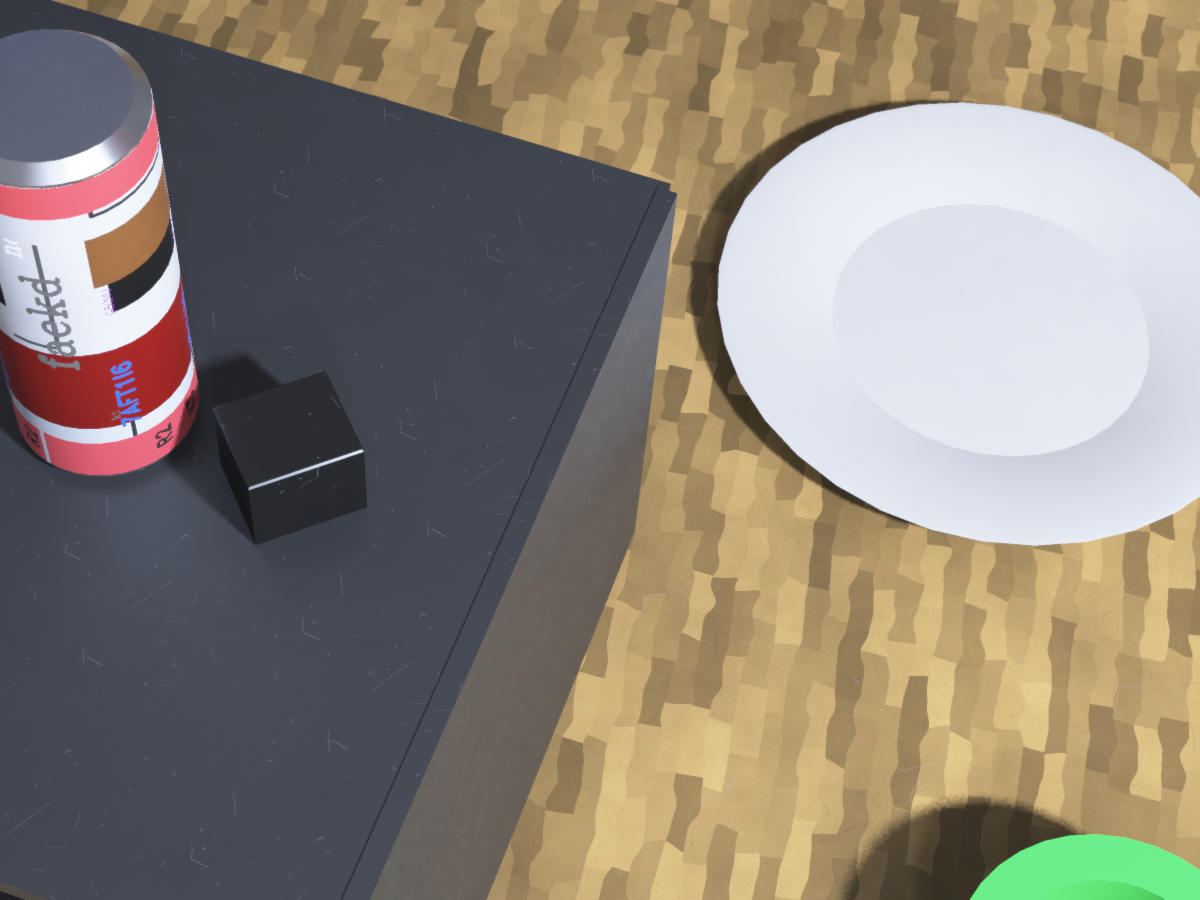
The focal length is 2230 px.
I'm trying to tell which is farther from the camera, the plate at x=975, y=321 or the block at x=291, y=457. plate
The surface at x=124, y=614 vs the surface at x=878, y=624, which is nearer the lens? surface at x=124, y=614
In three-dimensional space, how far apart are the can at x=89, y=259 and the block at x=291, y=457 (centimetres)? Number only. 8.6
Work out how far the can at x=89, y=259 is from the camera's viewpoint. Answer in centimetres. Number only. 56.4
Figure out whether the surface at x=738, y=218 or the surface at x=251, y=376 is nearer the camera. surface at x=251, y=376
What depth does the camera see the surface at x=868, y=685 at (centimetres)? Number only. 85.4
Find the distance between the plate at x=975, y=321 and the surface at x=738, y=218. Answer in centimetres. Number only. 11.1
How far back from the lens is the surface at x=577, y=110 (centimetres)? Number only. 101.5
